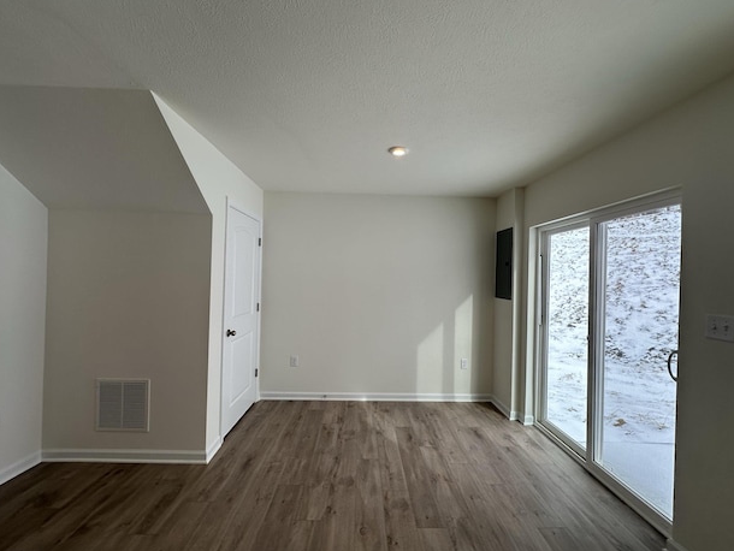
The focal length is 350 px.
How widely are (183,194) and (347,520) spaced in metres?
2.33

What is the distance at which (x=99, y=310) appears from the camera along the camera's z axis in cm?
259

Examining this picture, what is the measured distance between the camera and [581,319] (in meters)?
2.75

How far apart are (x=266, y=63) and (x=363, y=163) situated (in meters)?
1.41

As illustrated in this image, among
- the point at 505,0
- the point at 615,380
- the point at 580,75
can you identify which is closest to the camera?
the point at 505,0

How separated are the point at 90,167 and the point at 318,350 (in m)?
2.59

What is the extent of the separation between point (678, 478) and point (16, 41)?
365 centimetres

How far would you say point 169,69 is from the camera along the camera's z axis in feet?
5.30

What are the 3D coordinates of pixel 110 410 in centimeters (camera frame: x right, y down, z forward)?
(-189, 100, 258)

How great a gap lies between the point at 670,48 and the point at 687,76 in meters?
0.30

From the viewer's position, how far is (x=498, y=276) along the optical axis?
3.88 meters

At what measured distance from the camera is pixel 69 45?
1.47m

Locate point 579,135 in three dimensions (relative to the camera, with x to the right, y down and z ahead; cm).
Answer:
(136, -90, 222)

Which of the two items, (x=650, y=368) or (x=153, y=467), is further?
(x=153, y=467)

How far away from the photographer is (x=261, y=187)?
148 inches

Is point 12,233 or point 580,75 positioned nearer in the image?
point 580,75

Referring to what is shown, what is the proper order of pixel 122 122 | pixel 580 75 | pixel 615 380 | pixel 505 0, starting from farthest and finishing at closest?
pixel 615 380, pixel 122 122, pixel 580 75, pixel 505 0

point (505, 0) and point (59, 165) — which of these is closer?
point (505, 0)

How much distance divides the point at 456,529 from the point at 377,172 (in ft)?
8.79

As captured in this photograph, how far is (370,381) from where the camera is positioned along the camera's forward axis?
13.0 ft

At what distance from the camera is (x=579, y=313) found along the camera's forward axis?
110 inches

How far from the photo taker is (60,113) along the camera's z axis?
6.34 ft

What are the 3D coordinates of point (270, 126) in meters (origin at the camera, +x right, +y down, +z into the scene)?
(-0.62, -0.95, 2.23)
